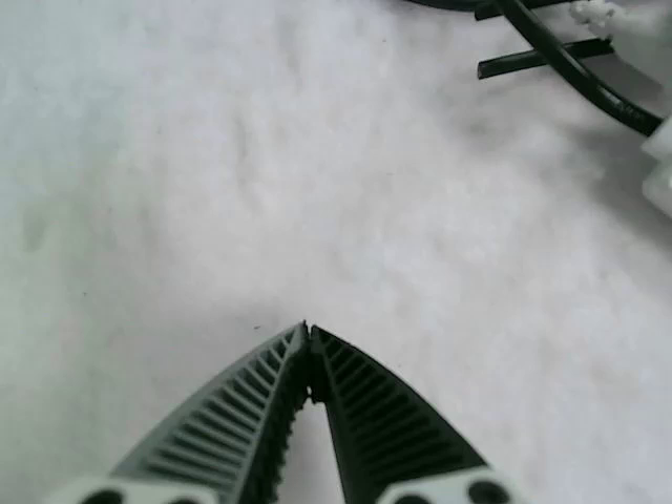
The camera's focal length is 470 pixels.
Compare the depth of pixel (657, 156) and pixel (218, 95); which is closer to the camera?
pixel (657, 156)
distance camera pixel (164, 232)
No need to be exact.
0.16 m
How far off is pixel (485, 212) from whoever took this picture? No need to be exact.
0.14 m
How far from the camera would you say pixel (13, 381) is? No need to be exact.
0.16 m
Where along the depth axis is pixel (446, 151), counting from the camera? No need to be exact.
0.15 m
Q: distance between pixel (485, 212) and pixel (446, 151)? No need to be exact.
0.02 m
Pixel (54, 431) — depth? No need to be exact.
0.15 m
